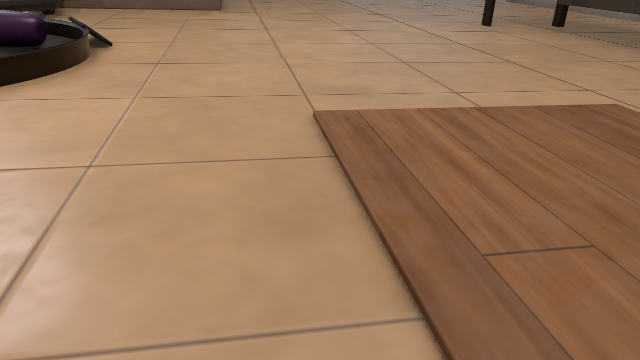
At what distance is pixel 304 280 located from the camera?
45.4 centimetres

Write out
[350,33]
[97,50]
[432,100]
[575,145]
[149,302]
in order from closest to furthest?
[149,302], [575,145], [432,100], [97,50], [350,33]

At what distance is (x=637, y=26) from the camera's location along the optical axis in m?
2.735

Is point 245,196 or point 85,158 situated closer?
point 245,196

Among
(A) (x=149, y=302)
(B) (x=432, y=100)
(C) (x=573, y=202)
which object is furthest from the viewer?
(B) (x=432, y=100)

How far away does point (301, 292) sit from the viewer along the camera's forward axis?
438mm

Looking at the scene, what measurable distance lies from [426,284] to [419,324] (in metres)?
0.041

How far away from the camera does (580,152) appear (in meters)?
0.757

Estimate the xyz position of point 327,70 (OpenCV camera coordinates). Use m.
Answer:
(0.022, -0.318, 1.345)

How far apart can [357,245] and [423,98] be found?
2.196ft

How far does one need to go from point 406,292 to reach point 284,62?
3.650ft

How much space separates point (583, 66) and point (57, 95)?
1.546m

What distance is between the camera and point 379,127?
84.1 centimetres

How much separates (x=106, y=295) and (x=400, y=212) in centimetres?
32.7

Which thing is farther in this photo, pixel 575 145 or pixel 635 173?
pixel 575 145

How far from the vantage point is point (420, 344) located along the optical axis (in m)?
0.382

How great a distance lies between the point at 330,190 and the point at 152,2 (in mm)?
2544

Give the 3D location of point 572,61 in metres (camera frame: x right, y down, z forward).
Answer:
(0.876, -0.411, 1.605)

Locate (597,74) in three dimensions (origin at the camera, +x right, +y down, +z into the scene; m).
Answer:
(0.848, -0.323, 1.414)

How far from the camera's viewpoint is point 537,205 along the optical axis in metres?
0.582

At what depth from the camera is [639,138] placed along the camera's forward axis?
83.1cm

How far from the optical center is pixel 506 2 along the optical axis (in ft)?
14.216

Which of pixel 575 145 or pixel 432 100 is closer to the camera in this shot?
pixel 575 145
